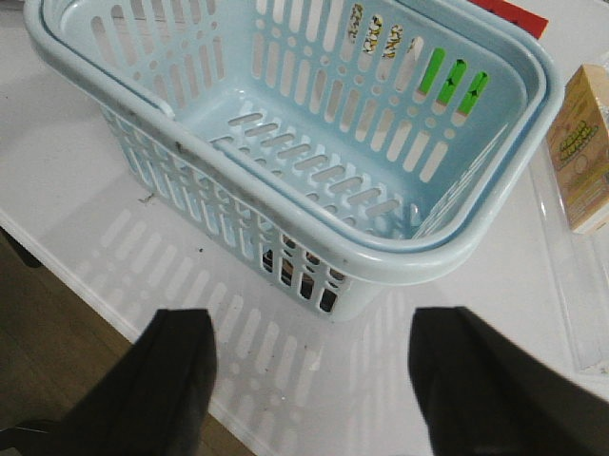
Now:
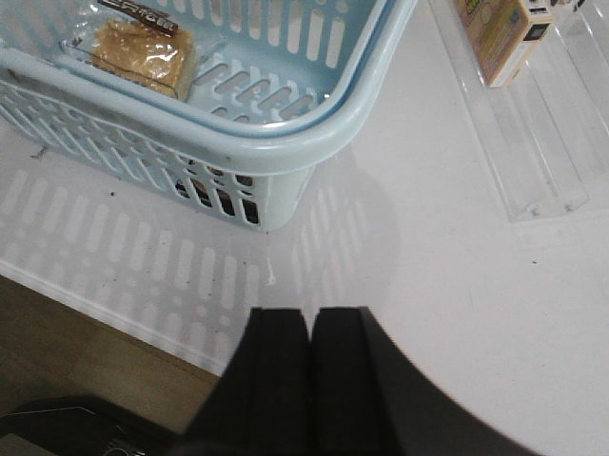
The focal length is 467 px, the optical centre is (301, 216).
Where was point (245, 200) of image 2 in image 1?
[327, 290]
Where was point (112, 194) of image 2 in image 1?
[201, 250]
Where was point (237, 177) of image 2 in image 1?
[332, 271]
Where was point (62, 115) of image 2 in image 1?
[190, 179]
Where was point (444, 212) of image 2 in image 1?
hidden
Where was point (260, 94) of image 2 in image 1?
[351, 189]
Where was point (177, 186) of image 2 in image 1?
[264, 259]
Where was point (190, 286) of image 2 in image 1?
[250, 356]
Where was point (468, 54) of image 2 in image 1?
[555, 196]
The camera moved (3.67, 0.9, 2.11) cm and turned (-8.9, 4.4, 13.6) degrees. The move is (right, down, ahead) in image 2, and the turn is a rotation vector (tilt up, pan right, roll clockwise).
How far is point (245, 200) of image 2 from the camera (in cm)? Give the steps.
In image 1: (327, 290)
Lens distortion: small
Without the rotation = (327, 290) rotated by (8.9, -4.4, -13.6) degrees = (299, 214)
Disparity in x = 299 − 245 = 54 px
Pixels from centre = 299 − 301 = -2 px
Depth = (focal length × move right − pixels from centre × move ahead) / disparity = (467 × 3.67 − (-2) × 2.11) / 54 = (1713.89 − (-4.22)) / 54 = 1718.11 / 54 = 31.8 cm
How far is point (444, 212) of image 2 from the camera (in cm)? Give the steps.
In image 1: hidden, so can't triangulate
Depth ≈ 40.9 cm
